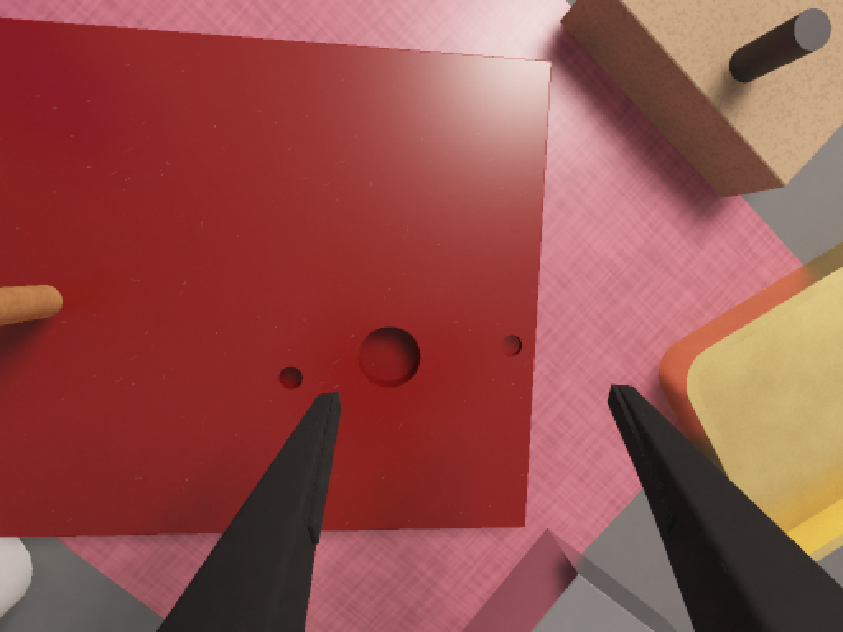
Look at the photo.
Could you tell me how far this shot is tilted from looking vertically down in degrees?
Approx. 8°.

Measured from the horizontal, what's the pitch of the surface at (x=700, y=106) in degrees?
Approx. 89°.

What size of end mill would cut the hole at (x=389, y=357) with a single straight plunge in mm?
Approx. 24 millimeters.

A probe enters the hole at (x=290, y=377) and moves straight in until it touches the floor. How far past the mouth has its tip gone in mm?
Approx. 9 millimeters.

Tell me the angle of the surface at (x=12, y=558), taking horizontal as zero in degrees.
Approx. 90°.

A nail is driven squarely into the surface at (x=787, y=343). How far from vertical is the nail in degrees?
Approx. 0°.

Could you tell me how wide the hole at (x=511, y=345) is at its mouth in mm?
Approx. 9 millimeters.

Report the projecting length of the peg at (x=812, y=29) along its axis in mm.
Approx. 28 millimeters.

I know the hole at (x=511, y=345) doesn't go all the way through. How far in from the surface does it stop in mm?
Approx. 4 millimeters.

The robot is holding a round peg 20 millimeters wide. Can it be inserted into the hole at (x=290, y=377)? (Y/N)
N.

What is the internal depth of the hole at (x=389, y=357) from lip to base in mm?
Approx. 12 millimeters.

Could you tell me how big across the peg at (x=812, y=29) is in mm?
Approx. 12 millimeters.

